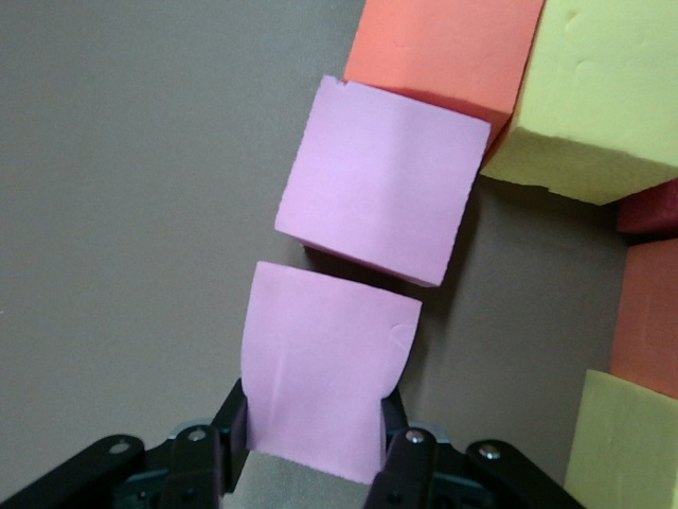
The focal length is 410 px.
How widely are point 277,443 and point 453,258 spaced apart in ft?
0.37

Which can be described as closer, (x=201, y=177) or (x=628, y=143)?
(x=628, y=143)

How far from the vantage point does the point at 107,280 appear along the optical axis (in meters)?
0.21

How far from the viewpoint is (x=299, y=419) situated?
14.0 centimetres

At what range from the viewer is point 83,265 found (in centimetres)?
21.6

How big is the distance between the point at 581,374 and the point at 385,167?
5.24 inches

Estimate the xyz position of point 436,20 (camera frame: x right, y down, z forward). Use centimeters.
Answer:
(3.3, -8.4, 14.4)

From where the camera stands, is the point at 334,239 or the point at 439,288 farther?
the point at 439,288

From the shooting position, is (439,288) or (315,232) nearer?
(315,232)

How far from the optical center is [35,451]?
8.34 inches

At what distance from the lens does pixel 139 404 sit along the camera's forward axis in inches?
8.17

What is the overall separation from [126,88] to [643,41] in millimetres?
234

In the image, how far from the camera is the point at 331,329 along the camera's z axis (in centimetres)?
14.1

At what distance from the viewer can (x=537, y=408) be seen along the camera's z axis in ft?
0.61

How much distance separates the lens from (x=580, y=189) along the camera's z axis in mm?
177

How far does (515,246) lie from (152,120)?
0.20 metres

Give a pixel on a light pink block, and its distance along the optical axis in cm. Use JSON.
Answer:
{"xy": [323, 362], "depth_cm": 14.1}

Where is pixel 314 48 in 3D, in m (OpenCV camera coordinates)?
(-0.014, -0.108, 0.210)
